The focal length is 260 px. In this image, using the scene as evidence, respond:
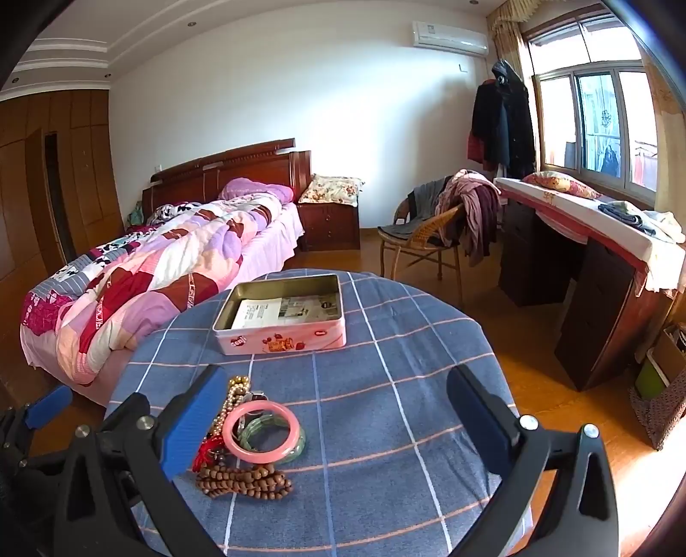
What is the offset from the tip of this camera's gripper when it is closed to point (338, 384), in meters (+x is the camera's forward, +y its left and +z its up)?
(0.185, -0.004, -0.079)

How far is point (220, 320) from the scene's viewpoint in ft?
1.292

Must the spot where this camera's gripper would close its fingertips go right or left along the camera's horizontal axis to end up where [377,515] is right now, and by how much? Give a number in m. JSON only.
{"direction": "right", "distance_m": 0.035}

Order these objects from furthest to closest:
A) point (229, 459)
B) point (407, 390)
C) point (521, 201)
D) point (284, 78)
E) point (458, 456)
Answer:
point (284, 78), point (521, 201), point (407, 390), point (229, 459), point (458, 456)

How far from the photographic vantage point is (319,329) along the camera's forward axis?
36.0 centimetres

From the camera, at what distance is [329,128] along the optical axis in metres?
2.186

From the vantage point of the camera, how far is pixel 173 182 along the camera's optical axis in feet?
7.555

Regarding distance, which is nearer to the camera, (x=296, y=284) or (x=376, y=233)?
(x=296, y=284)

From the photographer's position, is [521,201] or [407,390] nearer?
[407,390]

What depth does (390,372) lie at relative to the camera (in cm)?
32.1

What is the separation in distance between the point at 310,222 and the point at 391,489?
2.242 m

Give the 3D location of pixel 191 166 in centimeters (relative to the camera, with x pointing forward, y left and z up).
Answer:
(227.5, 153.9, 135.0)

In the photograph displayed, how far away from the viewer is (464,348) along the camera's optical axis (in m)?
0.329

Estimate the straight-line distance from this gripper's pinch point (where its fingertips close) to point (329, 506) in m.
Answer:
0.158

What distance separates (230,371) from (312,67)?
2.780 meters

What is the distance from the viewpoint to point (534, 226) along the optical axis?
1118 millimetres

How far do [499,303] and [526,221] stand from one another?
56.0cm

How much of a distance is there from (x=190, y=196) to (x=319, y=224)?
4.720ft

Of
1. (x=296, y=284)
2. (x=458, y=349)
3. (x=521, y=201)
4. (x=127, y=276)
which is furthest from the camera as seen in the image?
(x=521, y=201)

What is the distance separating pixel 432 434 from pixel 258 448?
0.183m

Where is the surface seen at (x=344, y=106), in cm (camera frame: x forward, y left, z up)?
(206.4, -9.4, 179.3)

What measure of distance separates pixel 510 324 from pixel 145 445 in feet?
5.337

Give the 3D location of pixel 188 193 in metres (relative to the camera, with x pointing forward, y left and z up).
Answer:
(2.314, 1.544, 1.047)

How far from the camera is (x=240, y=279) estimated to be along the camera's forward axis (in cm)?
110.8

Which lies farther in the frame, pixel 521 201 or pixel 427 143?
pixel 427 143

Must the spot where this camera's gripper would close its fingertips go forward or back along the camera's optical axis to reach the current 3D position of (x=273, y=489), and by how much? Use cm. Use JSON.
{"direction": "forward", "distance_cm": 5.2}

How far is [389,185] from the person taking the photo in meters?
2.428
